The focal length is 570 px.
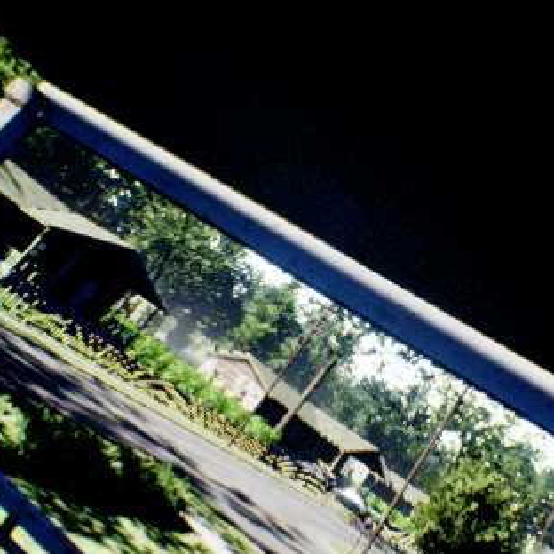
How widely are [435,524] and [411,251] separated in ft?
84.8

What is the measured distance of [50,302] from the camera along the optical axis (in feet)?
129

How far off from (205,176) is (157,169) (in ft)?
1.37

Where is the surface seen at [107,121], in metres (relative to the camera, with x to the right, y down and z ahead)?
(-1.35, -1.30, 5.07)

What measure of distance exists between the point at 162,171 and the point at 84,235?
3616cm

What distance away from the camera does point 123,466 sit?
12418 mm

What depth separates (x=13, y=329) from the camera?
24144mm

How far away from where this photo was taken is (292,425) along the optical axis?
62280mm

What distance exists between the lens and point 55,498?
1070cm

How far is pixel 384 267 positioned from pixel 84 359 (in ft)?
92.1

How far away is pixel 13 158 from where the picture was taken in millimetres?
83988

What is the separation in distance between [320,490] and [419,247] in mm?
47666

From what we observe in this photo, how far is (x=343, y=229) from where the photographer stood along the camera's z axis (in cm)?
353

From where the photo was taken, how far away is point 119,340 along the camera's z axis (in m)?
43.7

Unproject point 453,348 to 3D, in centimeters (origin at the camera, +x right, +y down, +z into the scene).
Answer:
(114, 46, 346)

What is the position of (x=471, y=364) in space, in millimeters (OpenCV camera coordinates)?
(1230, 551, 3392)

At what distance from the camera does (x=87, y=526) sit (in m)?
10.4
